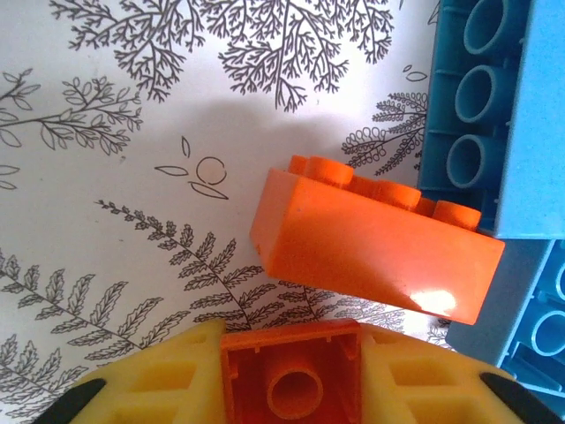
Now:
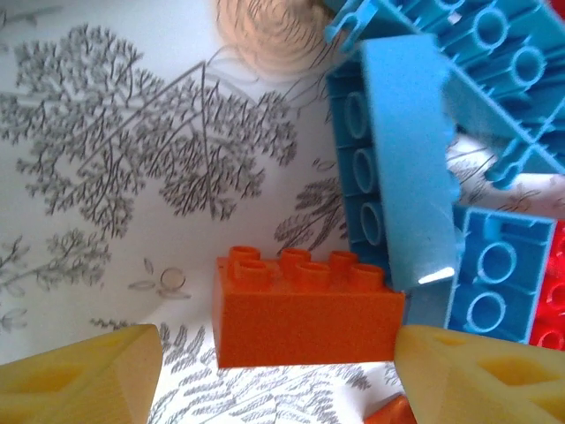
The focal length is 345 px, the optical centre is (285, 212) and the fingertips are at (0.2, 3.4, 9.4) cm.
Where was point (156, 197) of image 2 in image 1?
[213, 61]
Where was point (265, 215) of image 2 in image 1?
[337, 118]
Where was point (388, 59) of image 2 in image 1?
out of view
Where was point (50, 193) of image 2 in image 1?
[81, 21]
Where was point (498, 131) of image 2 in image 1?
out of view
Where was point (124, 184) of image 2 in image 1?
[178, 34]
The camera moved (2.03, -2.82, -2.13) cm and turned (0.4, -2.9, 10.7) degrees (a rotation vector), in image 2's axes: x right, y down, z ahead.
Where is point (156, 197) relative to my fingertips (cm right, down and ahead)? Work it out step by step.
In image 1: (213, 61)
Lens distortion: small
Corrected for the turn = (213, 61) rotated by (-0.4, 2.9, -10.7) degrees = (205, 80)
Disparity in y = 80 - 197 = -117 px
Pixels from centre = 80 - 212 = -132 px
Depth = (focal length * move down - pixels from centre * move ahead) / disparity = (345 * (-2.82) - (-132) * (-2.13)) / (-117) = (-972.9 - 281.16) / (-117) = -1254.06 / (-117) = 10.7 cm
Right of the camera = (x - centre x) * depth / focal length = (156 - 285) * 10.7 / 345 = -4.0 cm
Down from the camera = (y - centre y) * depth / focal length = (197 - 212) * 10.7 / 345 = -0.5 cm
From the fingertips = (right, down, depth) - fingertips = (-4.0, -0.5, 10.7) - (0.2, 3.4, 9.4) = (-4.2, -3.9, 1.3) cm
Would the fingertips close on that exact spot? no
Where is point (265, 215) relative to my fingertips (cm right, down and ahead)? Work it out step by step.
In image 1: (337, 118)
Lens distortion: small
Corrected for the turn = (337, 118) rotated by (-0.4, 2.9, -10.7) degrees = (336, 110)
Disparity in y = 110 - 215 = -105 px
Pixels from centre = 110 - 212 = -102 px
Depth = (focal length * move down - pixels from centre * move ahead) / disparity = (345 * (-2.82) - (-102) * (-2.13)) / (-105) = (-972.9 - 217.26) / (-105) = -1190.16 / (-105) = 11.3 cm
Right of the camera = (x - centre x) * depth / focal length = (265 - 285) * 11.3 / 345 = -0.7 cm
Down from the camera = (y - centre y) * depth / focal length = (215 - 212) * 11.3 / 345 = 0.1 cm
From the fingertips = (right, down, depth) - fingertips = (-0.7, 0.1, 11.3) - (0.2, 3.4, 9.4) = (-0.9, -3.3, 1.9) cm
Would the fingertips close on that exact spot? no
